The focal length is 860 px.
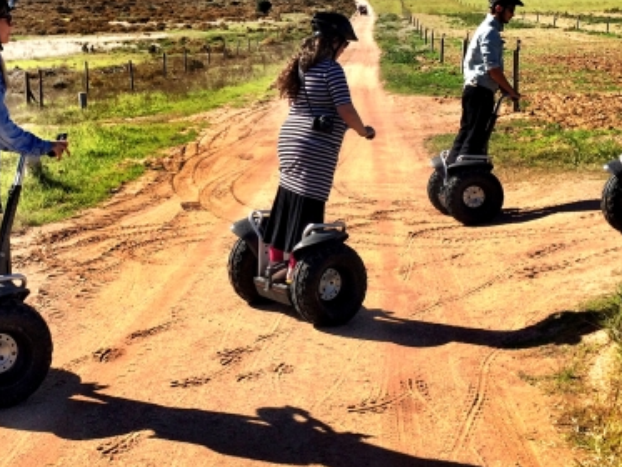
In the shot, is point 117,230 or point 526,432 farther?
point 117,230

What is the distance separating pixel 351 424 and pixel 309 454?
0.39 m

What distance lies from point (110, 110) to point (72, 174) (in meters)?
8.01

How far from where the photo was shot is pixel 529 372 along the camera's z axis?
542cm

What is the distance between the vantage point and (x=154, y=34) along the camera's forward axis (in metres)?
53.0

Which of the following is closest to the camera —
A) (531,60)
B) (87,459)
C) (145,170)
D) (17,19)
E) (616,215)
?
(87,459)

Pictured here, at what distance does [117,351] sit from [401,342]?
187 cm

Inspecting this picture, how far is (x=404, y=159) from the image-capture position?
12706mm

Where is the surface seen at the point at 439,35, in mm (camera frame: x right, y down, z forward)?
(6465, -10066, 44263)

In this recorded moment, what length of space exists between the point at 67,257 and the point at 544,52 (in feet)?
96.9

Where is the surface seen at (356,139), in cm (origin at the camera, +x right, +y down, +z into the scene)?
(72, -156, 1429)

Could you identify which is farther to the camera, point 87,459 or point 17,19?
point 17,19

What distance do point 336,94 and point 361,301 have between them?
149cm

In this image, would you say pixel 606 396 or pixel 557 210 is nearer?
pixel 606 396

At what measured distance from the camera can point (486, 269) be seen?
24.4 feet

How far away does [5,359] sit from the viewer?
4701 mm

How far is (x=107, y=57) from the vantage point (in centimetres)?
3796

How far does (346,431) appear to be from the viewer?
4.68 m

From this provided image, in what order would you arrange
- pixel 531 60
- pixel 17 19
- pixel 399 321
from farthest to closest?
pixel 17 19 → pixel 531 60 → pixel 399 321

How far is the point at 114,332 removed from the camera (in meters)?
6.01

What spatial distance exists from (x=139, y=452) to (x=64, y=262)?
366 cm

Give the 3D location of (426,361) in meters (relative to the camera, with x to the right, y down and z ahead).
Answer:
(0.69, 0.78, 5.58)

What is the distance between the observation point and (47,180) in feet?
35.4
